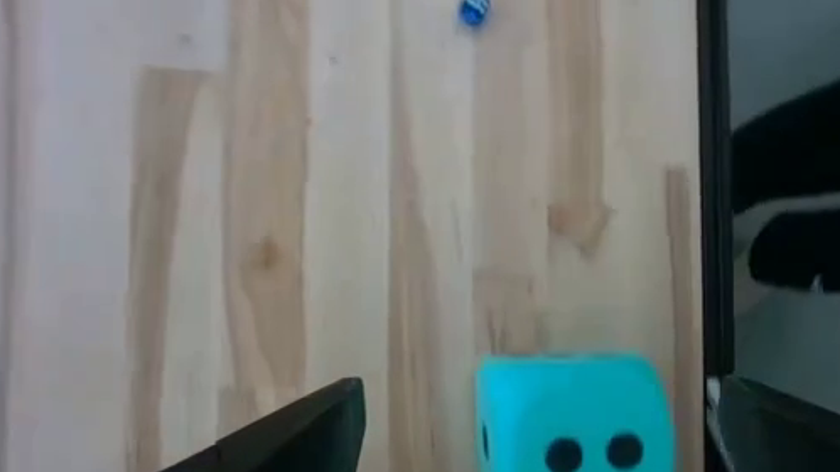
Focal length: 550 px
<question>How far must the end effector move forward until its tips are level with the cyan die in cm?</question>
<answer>around 10.0 cm</answer>
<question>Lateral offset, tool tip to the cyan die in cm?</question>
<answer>right: 2.3 cm</answer>
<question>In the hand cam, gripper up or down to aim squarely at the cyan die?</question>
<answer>down</answer>
